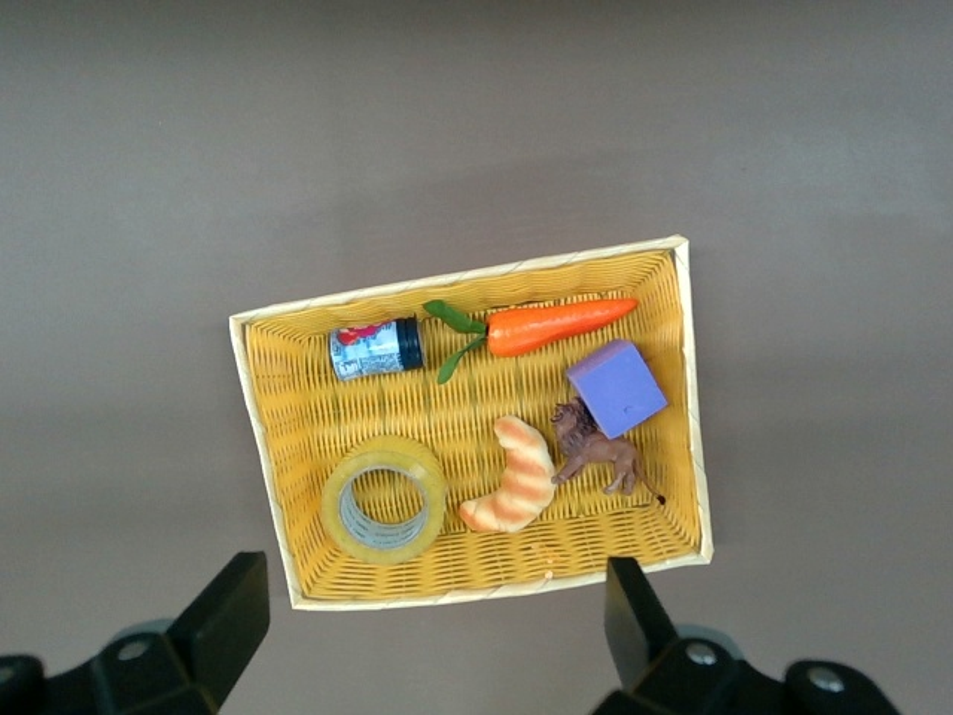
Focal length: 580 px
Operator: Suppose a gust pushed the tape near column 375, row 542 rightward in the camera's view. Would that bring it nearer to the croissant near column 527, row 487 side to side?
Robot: Yes.
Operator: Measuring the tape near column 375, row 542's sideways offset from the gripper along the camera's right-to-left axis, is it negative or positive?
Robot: Positive.
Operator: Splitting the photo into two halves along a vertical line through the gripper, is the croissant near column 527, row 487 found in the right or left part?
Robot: Right.
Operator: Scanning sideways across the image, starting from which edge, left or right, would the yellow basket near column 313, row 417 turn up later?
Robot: Right.
